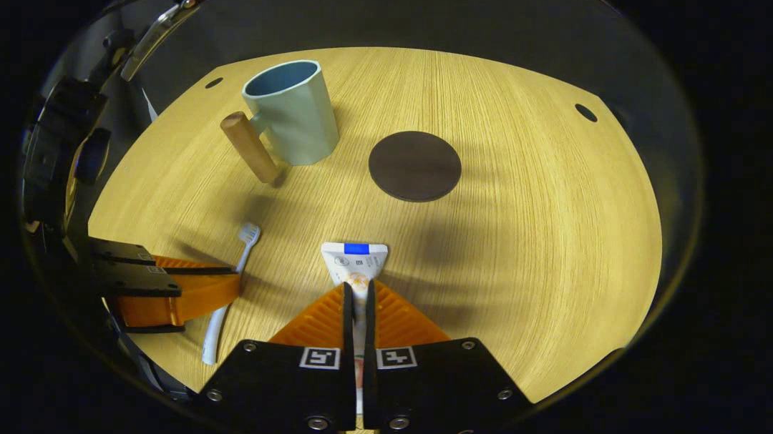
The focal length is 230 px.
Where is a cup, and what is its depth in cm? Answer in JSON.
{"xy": [294, 100], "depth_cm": 16.0}
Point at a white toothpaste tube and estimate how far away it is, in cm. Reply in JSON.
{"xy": [355, 259], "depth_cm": 15.4}
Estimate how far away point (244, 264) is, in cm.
17.8
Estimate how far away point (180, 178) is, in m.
0.265
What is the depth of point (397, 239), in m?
0.175
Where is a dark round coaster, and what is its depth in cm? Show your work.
Pixel: (415, 164)
Edge pixels: (368, 166), (460, 166)
Span in pixels = 460 - 368 = 92 px
True span ≈ 8.8 cm
Distance from the camera = focal length × true span / span in pixels = 230 × 8.8 / 92 = 22.0 cm
